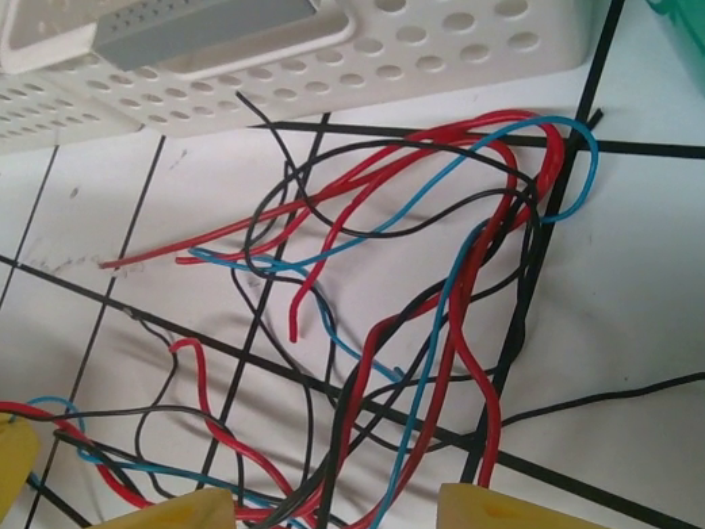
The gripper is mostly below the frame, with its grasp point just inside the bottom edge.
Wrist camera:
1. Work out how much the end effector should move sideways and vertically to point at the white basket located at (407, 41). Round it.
2 centimeters to the right, then 8 centimeters up
